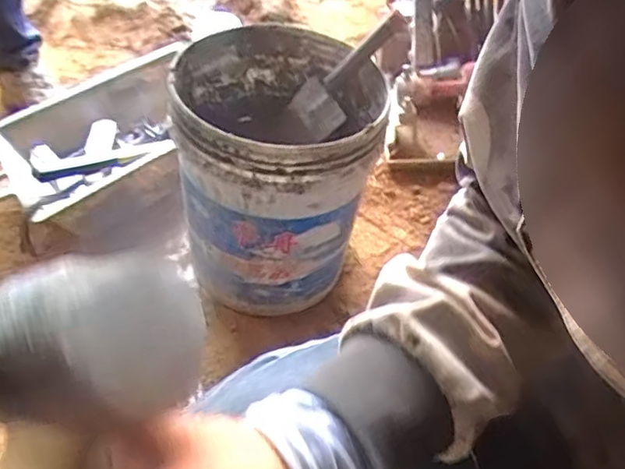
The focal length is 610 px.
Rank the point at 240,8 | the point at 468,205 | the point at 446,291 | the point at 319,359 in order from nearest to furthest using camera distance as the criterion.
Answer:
the point at 446,291
the point at 468,205
the point at 319,359
the point at 240,8

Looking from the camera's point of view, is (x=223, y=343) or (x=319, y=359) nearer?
(x=319, y=359)

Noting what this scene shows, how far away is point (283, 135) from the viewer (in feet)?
3.55

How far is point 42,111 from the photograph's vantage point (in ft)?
4.38

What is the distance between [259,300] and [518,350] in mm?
625

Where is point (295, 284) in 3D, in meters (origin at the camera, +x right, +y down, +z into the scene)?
(-0.025, 0.076, 0.915)

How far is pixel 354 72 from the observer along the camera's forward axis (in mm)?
886

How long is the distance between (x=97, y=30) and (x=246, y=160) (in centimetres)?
159.4

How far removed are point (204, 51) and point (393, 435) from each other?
2.321 feet

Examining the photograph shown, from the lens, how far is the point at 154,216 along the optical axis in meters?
1.17

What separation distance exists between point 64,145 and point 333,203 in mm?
913

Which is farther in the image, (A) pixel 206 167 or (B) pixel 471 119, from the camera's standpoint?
(A) pixel 206 167

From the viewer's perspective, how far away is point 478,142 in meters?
0.32

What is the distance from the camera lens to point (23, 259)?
3.608ft

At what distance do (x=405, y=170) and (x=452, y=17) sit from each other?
0.42 m

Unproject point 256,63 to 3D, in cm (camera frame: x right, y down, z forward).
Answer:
(-9.0, -27.3, 96.9)

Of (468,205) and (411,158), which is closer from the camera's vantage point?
(468,205)

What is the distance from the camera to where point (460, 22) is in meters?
1.49

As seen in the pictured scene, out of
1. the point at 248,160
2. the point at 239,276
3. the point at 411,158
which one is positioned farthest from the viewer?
the point at 411,158

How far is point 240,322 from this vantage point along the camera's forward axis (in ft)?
3.11

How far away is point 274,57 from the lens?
38.54 inches

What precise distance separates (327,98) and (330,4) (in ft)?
4.81

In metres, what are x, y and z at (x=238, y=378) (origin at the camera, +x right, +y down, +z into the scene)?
(-0.053, 0.103, 0.437)
